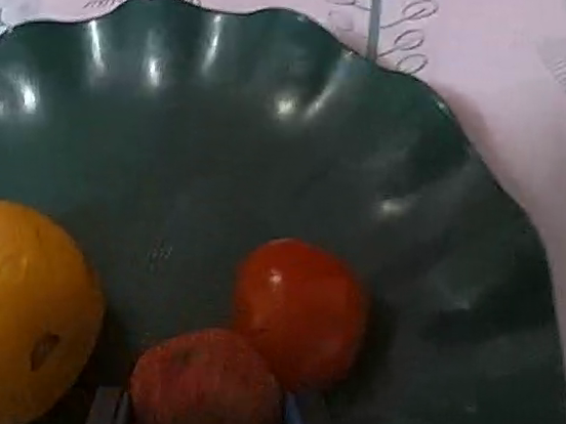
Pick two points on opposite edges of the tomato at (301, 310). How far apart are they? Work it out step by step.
True size: about 3.4 cm
Endpoints: (252, 252), (350, 368)
Size in the image = sqrt((350 - 252)^2 + (368 - 252)^2) = 152 px
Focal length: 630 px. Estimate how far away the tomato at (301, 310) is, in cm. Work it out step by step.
Depth = focal length * true size / size in the image = 630 * 3.4 / 152 = 14.1 cm
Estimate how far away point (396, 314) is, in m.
0.15
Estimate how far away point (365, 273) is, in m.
0.15
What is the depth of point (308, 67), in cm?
17.0
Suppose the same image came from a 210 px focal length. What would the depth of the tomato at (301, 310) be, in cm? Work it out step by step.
Depth = focal length * true size / size in the image = 210 * 3.4 / 152 = 4.7 cm
